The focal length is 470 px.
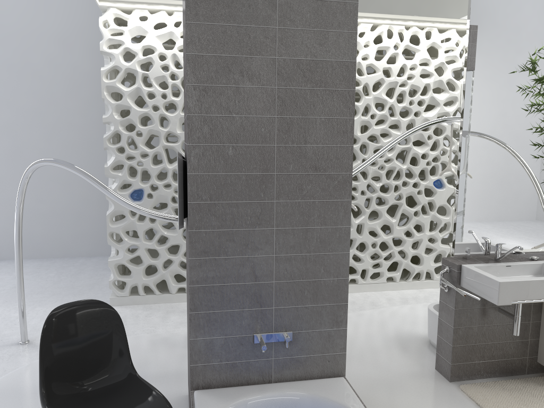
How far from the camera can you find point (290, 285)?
2335 mm

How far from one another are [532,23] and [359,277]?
3.31 meters

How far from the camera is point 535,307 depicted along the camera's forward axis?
132 inches

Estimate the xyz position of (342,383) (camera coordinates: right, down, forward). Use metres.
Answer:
(0.36, 0.90, 2.37)

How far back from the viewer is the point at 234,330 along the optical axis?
7.58 ft

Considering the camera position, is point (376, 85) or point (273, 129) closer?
point (273, 129)

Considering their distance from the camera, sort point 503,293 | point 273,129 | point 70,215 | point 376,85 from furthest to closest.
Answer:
point 70,215
point 376,85
point 503,293
point 273,129

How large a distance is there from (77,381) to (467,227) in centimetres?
263

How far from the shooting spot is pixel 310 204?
2.30 meters

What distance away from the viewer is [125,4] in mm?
4688

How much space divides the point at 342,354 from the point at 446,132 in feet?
13.0

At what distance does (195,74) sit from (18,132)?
5734 mm

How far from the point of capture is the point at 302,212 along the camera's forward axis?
7.53 feet

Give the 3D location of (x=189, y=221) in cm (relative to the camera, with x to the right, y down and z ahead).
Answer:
(-38, 8, 219)

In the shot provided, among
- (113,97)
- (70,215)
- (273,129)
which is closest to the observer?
(273,129)

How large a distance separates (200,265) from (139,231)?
3.04 meters

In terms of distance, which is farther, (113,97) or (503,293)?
(113,97)

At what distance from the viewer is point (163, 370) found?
3.43 m

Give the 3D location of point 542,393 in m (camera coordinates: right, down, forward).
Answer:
(1.80, 1.26, 3.14)

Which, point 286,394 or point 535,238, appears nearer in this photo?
point 286,394

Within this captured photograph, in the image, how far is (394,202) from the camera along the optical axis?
561 cm

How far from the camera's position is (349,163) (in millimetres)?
2307

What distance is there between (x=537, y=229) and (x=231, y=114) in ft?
8.27
